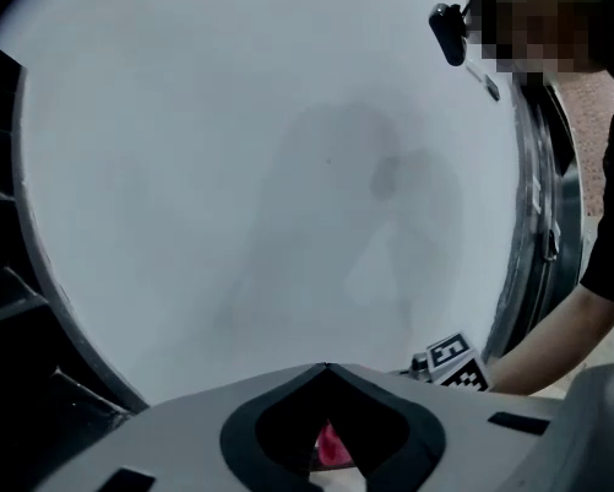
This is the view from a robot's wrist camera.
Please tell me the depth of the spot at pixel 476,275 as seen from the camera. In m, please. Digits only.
0.345
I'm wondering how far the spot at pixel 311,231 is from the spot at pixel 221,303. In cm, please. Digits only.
18.0
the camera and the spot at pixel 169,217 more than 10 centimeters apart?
Yes.
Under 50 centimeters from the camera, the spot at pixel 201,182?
Yes.
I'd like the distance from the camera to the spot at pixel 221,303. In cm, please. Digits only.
26.8
